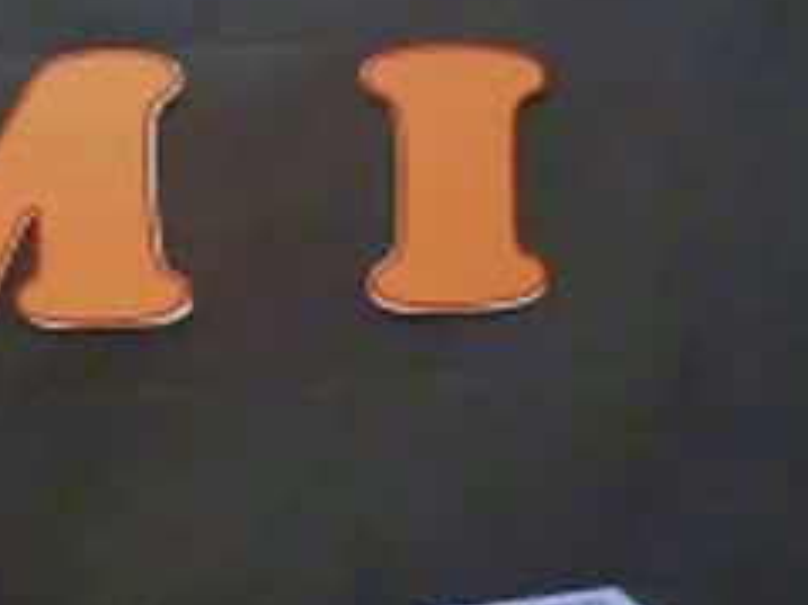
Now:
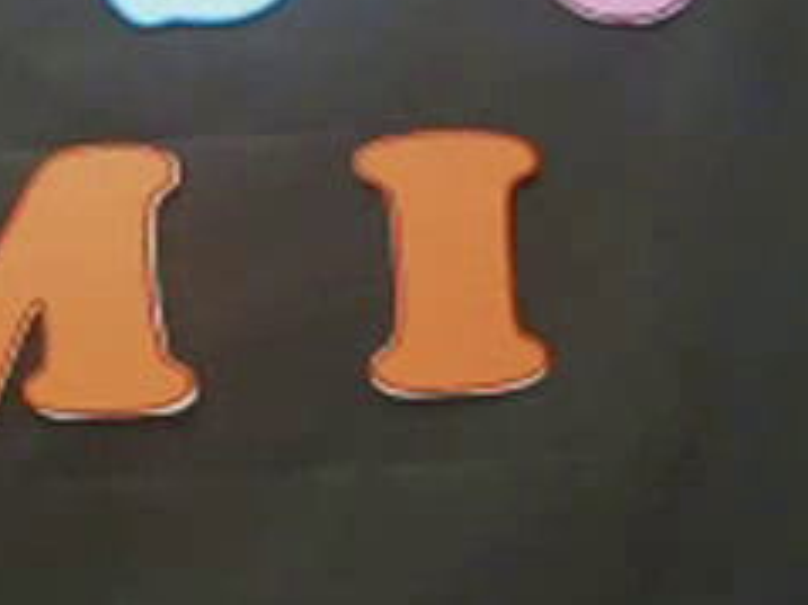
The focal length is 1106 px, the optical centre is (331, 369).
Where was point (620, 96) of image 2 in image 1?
[633, 18]
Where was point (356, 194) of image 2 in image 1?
[362, 106]
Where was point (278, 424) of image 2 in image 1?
[273, 336]
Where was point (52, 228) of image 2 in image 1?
[49, 134]
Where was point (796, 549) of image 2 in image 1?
[786, 482]
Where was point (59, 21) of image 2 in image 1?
out of view
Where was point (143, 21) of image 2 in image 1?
out of view
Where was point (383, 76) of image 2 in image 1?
out of view
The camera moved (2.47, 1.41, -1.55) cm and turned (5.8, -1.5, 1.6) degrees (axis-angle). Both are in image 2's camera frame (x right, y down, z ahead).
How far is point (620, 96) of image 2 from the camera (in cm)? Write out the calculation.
In image 1: (633, 18)
Lens distortion: too large to triangulate
Depth ≈ 106.4 cm
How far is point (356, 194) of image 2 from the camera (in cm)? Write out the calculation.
In image 1: (362, 106)
Lens distortion: too large to triangulate
Depth ≈ 102.9 cm
